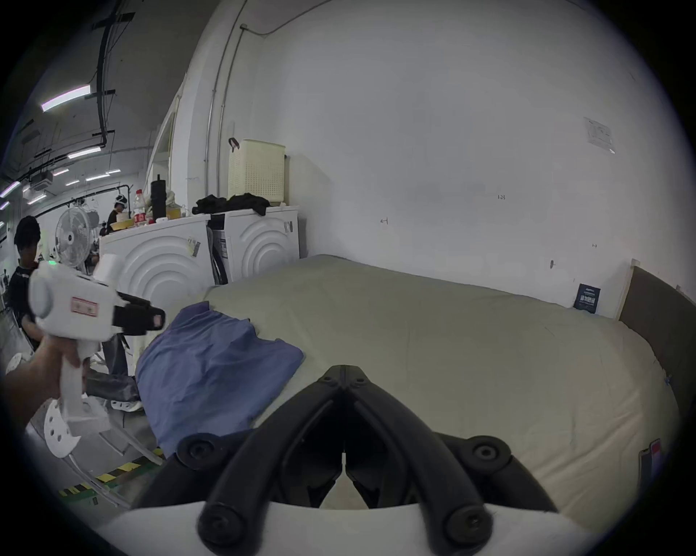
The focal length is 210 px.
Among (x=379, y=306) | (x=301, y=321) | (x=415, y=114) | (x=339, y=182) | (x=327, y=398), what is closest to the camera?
(x=327, y=398)

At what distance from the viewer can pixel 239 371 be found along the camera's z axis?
381 mm

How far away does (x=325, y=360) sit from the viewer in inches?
17.38

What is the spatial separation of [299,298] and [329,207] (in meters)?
0.851

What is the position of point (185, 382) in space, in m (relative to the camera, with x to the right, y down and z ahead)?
(-0.349, 0.225, 0.316)

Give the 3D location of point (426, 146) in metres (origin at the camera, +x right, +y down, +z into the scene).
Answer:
(0.427, -0.723, 0.925)

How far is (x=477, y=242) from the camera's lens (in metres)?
0.931

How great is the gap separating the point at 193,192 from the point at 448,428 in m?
2.130

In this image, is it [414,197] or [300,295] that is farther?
[414,197]

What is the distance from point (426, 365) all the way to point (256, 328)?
1.520ft

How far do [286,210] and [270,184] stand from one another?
290 mm

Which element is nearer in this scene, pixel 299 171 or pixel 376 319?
pixel 376 319

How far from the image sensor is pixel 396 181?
3.555 feet

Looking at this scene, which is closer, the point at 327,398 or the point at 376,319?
the point at 327,398

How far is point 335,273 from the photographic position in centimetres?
103.9

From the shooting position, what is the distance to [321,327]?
57.1cm

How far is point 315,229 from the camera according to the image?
150.1cm

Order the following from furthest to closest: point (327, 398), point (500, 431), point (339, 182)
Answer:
point (339, 182) > point (500, 431) > point (327, 398)

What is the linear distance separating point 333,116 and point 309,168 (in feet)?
1.398

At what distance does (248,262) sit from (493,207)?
136.3 centimetres

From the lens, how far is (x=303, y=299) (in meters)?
0.742

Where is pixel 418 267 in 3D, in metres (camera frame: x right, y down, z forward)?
(0.410, -0.062, 1.154)

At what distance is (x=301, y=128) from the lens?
1.307m
